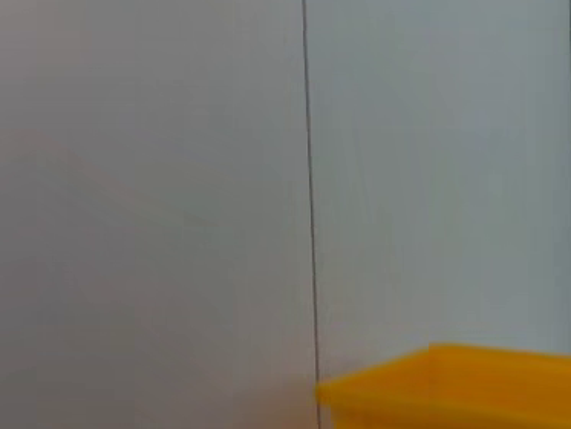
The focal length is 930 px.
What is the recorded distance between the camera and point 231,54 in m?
0.56

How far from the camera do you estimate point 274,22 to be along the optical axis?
1.937 ft

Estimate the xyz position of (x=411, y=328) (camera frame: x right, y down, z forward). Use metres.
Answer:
(0.095, 0.087, 0.706)

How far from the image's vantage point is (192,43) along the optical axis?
53.7 centimetres

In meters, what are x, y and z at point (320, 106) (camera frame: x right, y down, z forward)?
(0.024, -0.073, 0.625)

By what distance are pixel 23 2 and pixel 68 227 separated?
0.11m

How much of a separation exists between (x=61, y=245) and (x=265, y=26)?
20.0cm

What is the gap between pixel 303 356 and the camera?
0.61m

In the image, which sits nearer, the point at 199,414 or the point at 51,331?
the point at 51,331

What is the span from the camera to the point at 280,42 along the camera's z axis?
594 millimetres

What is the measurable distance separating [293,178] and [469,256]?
233 millimetres

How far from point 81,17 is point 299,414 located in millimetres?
285

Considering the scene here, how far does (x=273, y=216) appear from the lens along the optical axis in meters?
0.59

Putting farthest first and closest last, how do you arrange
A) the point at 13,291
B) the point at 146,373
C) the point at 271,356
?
the point at 271,356 > the point at 146,373 > the point at 13,291

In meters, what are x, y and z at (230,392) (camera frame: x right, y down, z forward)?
(-0.033, 0.106, 0.558)

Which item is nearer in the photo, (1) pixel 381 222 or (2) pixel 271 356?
(2) pixel 271 356

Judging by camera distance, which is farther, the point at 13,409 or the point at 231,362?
the point at 231,362

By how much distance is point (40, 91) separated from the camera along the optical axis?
46.2 centimetres

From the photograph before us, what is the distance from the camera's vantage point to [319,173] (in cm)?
62.3

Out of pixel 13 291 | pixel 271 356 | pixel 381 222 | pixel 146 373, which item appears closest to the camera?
pixel 13 291

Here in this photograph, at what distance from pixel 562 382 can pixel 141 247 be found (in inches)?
10.57

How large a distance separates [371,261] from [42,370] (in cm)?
27.6

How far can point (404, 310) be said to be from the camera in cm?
69.9
